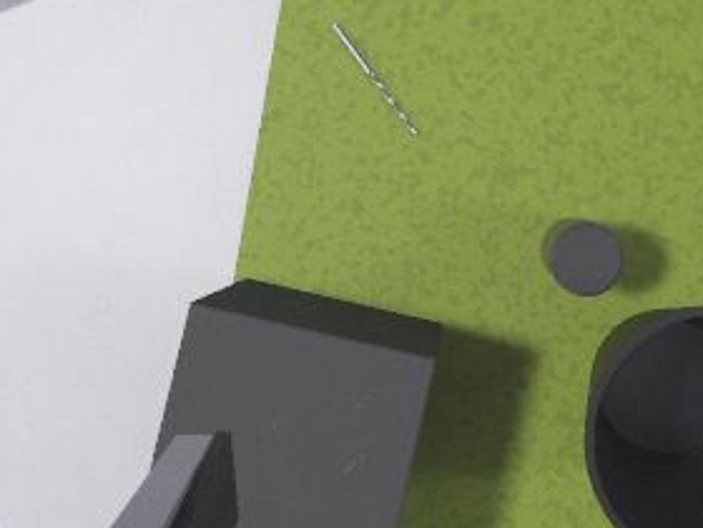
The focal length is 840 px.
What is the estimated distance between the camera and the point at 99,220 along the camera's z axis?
364mm

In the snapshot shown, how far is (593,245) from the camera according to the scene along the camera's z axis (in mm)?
291

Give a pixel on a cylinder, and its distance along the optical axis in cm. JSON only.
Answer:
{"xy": [581, 257], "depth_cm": 29.3}

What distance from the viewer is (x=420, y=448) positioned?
1.156 ft

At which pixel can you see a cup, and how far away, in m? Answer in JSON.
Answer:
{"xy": [684, 418], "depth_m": 0.332}

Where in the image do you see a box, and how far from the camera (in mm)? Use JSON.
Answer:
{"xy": [302, 461], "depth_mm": 286}

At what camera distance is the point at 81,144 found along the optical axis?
1.186 feet

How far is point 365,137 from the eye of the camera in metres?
0.34

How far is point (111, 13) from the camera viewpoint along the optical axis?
1.163ft

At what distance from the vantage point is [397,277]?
0.35m

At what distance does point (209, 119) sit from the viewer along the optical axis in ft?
1.16
